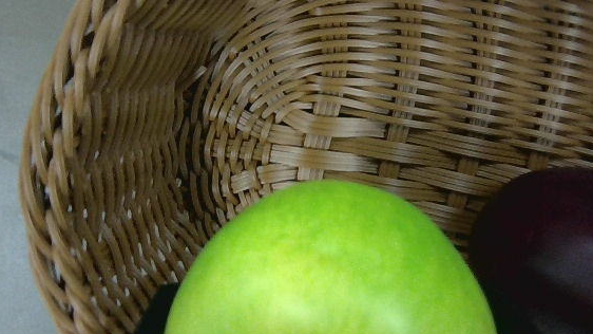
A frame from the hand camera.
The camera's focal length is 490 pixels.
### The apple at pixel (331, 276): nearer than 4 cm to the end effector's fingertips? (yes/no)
yes

